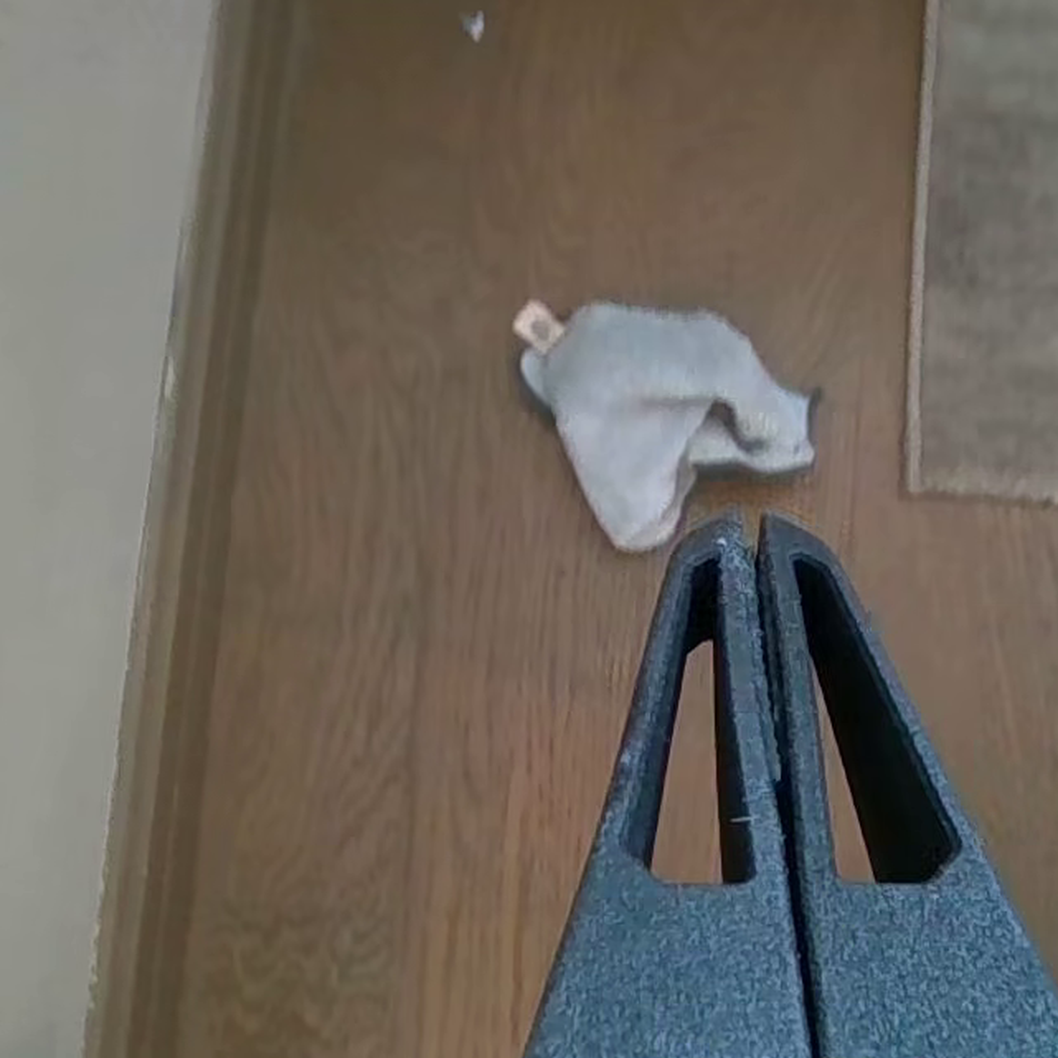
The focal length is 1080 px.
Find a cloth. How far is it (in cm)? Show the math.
Location: (659, 410)
Edges: (562, 441), (749, 343)
Apparent size = sqrt((749 - 562)**2 + (441 - 343)**2) = 211 px
Actual size ~ 12.0 cm
Distance = focal length * actual size / apparent size = 1080 * 12.0 / 211 = 61.4 cm
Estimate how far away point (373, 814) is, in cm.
63.2
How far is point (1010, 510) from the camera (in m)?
0.653
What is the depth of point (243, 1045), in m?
0.619
